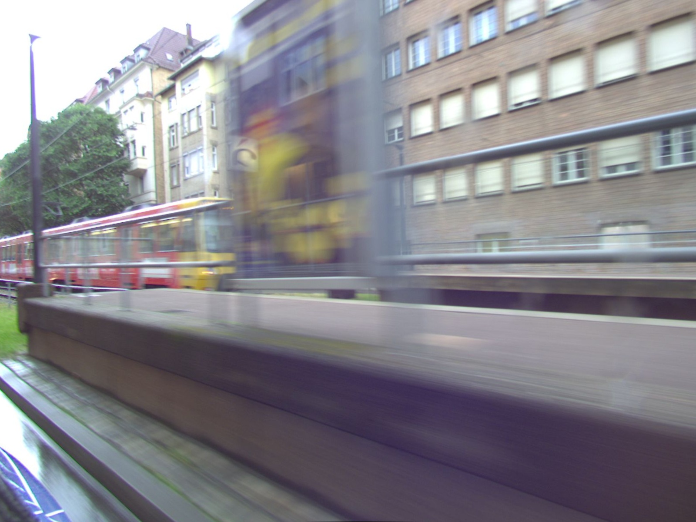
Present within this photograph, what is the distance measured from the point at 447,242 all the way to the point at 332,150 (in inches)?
32.9

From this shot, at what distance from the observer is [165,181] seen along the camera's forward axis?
4063cm

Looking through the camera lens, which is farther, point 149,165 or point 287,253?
point 149,165

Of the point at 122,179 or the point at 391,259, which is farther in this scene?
the point at 122,179

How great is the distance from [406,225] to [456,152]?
1.22 ft

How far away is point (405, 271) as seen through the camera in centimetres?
194

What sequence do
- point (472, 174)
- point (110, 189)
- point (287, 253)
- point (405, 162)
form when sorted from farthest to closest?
1. point (110, 189)
2. point (287, 253)
3. point (405, 162)
4. point (472, 174)

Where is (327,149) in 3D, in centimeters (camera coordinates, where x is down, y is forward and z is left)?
(-57, 229, 10)

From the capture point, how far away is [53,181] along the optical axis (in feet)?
130

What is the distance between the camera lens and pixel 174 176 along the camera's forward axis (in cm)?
3978

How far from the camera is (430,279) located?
6.54 feet

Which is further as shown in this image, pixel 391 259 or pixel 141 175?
pixel 141 175

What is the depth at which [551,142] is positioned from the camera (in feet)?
5.22

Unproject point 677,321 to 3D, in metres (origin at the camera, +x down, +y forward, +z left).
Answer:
(0.40, 2.85, -2.23)

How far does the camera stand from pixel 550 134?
62.7 inches

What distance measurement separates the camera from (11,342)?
838 cm

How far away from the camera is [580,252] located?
154 centimetres

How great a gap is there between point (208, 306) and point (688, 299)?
7.96 meters

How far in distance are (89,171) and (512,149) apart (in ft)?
147

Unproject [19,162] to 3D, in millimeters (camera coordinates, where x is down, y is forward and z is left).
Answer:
(-8073, 37584, 27604)

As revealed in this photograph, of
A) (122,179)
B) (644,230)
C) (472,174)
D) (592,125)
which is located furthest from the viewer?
(122,179)

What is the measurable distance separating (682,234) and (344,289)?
1325 cm

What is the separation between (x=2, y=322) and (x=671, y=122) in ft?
47.9
